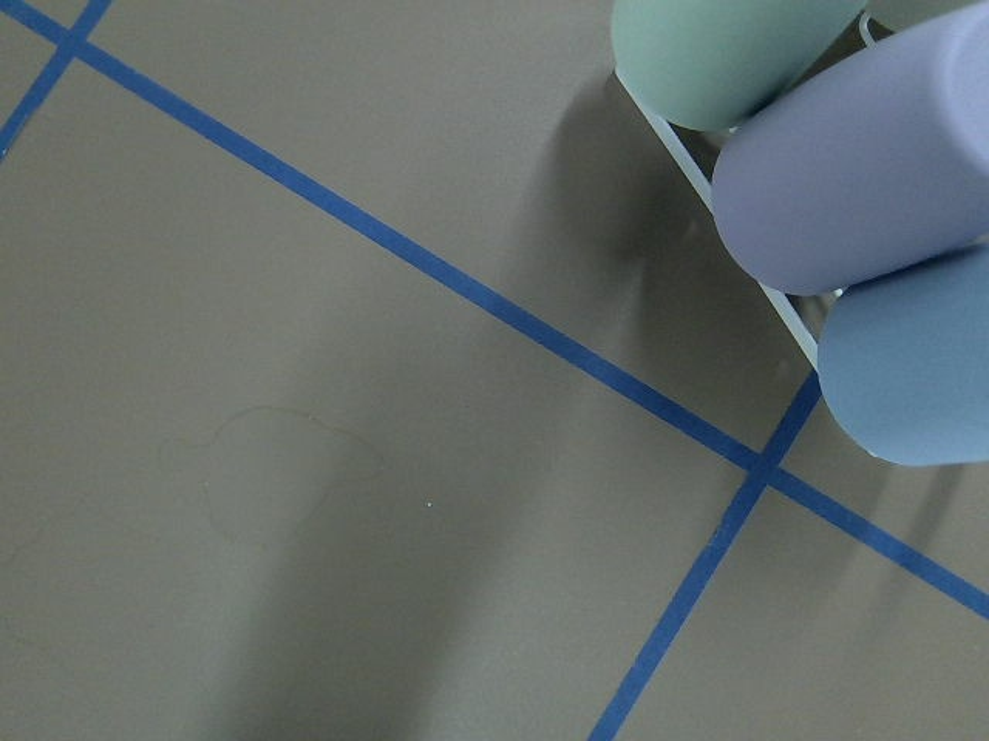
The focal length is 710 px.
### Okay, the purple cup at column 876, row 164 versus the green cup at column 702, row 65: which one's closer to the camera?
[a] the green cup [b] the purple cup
b

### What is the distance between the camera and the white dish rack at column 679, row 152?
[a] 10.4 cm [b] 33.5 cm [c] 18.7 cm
b

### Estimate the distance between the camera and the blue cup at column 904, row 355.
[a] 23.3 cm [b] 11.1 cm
a

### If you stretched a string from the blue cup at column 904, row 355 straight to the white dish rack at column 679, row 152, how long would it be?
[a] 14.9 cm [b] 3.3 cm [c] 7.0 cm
a

